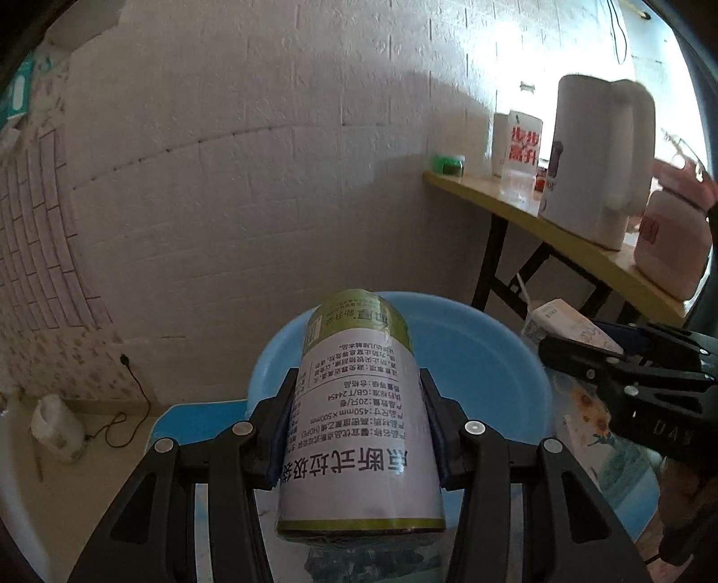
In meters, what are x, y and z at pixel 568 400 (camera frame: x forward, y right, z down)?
(0.277, 0.284, 0.130)

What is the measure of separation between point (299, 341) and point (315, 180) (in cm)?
40.1

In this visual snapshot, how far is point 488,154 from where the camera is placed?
0.57 m

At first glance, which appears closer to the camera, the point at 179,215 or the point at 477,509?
the point at 477,509

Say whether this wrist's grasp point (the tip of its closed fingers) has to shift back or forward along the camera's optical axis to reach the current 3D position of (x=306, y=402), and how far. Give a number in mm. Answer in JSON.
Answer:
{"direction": "back", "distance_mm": 53}

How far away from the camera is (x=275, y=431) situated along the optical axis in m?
0.07

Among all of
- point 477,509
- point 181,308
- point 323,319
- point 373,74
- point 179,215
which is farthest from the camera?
point 181,308

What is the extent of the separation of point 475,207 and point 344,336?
2.283 feet

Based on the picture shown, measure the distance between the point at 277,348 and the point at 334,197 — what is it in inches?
16.61

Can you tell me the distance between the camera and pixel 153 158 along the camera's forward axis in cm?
39.8

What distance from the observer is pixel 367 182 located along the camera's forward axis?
0.56 meters

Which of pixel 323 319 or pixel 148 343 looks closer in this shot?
pixel 323 319

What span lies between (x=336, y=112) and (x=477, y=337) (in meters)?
0.49

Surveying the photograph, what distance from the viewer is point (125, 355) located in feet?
2.04

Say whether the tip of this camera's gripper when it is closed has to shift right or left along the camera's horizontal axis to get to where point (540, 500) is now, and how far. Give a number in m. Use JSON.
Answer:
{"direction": "right", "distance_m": 0.046}

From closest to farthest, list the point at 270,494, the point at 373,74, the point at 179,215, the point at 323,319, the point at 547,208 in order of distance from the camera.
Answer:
the point at 323,319
the point at 270,494
the point at 547,208
the point at 373,74
the point at 179,215

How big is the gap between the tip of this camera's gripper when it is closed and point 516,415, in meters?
0.17

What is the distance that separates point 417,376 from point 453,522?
113 mm

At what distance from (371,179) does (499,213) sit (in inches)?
11.74

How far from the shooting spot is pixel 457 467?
62 millimetres

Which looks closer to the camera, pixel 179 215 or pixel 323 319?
pixel 323 319

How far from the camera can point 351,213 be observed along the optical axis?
59.2 centimetres

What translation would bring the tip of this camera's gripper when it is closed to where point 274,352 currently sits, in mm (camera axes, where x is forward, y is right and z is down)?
(103, -74, 8)

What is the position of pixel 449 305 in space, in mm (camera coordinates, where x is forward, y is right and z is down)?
(300, 103, 1)

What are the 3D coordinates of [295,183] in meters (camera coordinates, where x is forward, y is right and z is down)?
(0.524, -0.132, -0.250)

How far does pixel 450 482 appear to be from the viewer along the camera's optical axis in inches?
2.38

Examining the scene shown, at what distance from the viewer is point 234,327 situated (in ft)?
2.21
